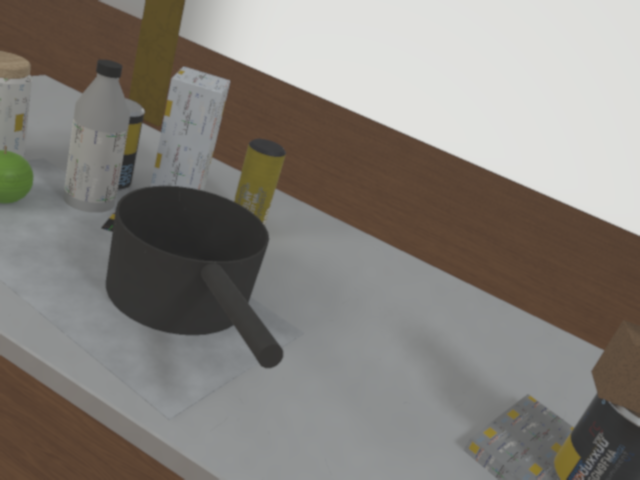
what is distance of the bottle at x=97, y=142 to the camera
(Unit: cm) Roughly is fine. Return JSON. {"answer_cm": 79}
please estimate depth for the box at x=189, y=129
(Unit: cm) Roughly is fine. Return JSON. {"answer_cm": 85}
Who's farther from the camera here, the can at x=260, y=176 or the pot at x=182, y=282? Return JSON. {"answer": "can"}
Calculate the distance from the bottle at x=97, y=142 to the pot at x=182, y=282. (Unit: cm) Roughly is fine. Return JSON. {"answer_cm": 27}
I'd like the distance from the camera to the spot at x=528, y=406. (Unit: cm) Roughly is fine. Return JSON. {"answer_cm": 72}
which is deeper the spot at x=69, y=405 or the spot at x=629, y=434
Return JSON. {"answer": "spot at x=69, y=405"}
